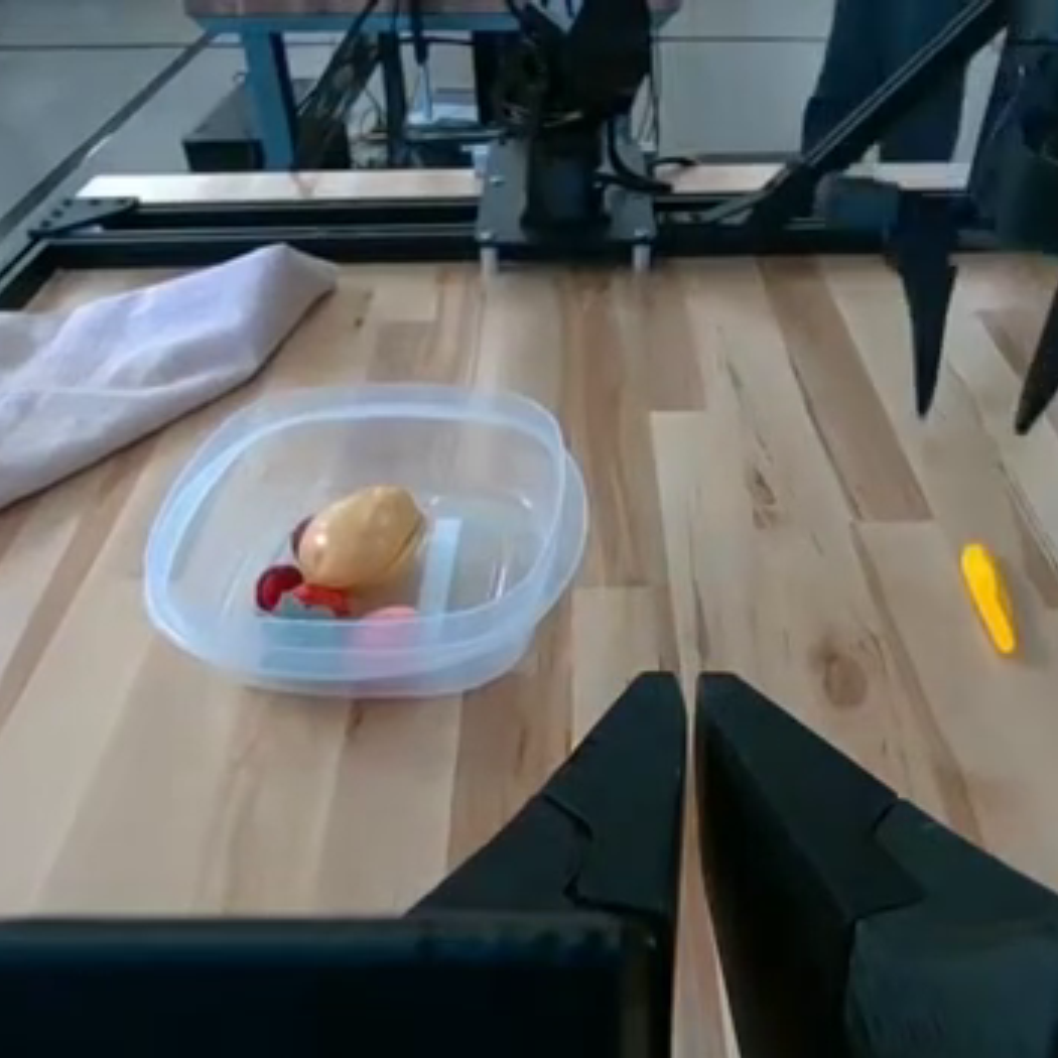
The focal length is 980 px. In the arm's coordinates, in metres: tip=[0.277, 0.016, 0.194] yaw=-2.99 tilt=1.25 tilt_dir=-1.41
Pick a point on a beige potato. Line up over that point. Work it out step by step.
Beige potato: at (361, 536)
Where the gripper would land: below the image
Gap right in the image ~ -0.119 m
Gap up in the image ~ 0.248 m
Image right, in the arm's axes = (cos(yaw), sin(yaw)) = (cos(-2.99), sin(-2.99)) = (-0.989, -0.151)
Image up, in the arm's axes = (-sin(yaw), cos(yaw)) = (0.151, -0.989)
Move = gap right * image right + gap up * image up = -0.119 * (-0.989, -0.151) + 0.248 * (0.151, -0.989) = (0.155, -0.227) m
Goal = tip + move = (0.277, 0.016) + (0.155, -0.227) = (0.432, -0.211) m
Length of the move = sqrt(0.155**2 + (-0.227)**2) = 0.275 m
Already lined up (within 0.02 m)? 0.275 >= 0.02, so no
